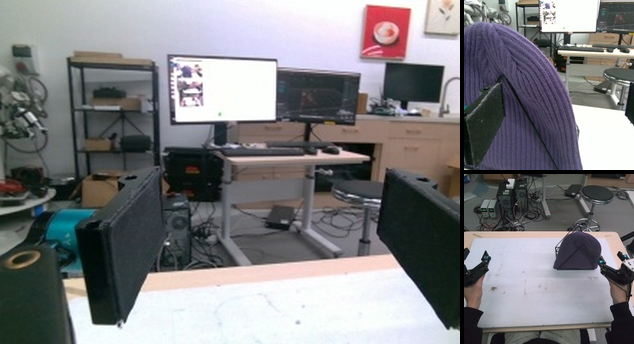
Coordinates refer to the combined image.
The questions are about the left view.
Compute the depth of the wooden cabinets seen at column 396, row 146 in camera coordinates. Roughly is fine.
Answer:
Around 2.7 meters
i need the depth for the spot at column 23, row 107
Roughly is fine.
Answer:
Around 2.5 meters
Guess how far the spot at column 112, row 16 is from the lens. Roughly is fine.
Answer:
Around 2.9 meters
